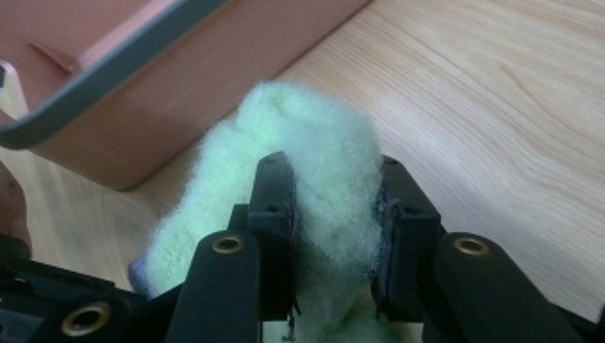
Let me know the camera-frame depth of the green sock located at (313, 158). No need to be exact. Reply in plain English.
In this image, the depth of the green sock located at (313, 158) is roughly 9 centimetres.
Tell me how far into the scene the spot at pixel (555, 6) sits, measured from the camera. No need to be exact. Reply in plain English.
From where the picture was taken, the spot at pixel (555, 6) is about 22 centimetres away.
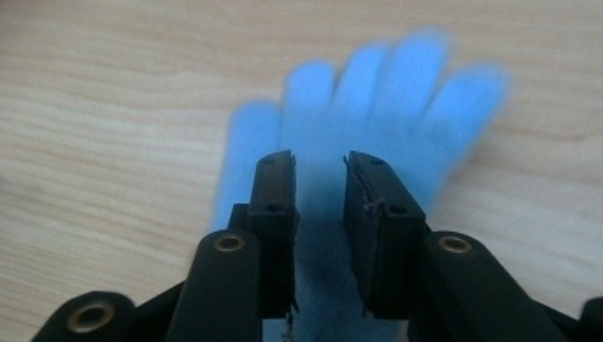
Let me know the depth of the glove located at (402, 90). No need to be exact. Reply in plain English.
In this image, the depth of the glove located at (402, 90) is roughly 13 centimetres.
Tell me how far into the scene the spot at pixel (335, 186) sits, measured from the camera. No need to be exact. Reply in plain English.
From where the picture was taken, the spot at pixel (335, 186) is about 11 centimetres away.
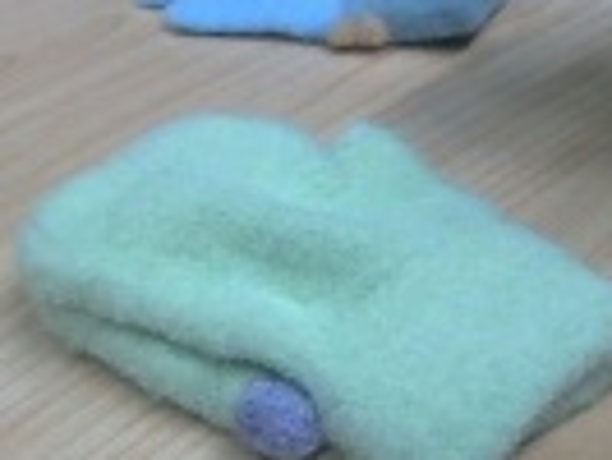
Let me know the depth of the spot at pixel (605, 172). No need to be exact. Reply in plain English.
In this image, the depth of the spot at pixel (605, 172) is roughly 24 centimetres.
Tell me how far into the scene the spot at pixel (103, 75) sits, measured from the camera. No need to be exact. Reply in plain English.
From where the picture was taken, the spot at pixel (103, 75) is about 31 centimetres away.
